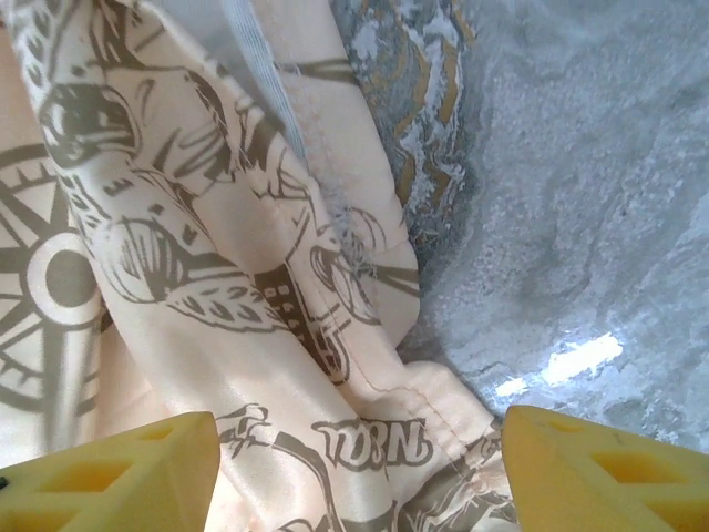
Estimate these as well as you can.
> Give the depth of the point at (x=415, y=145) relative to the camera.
approx. 10.7 centimeters
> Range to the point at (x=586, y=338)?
approx. 11.2 centimeters
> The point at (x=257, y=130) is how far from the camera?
approx. 10.5 centimeters
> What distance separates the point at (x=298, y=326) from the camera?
approx. 11.7 centimeters
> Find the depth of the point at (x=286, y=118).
approx. 10.7 centimeters
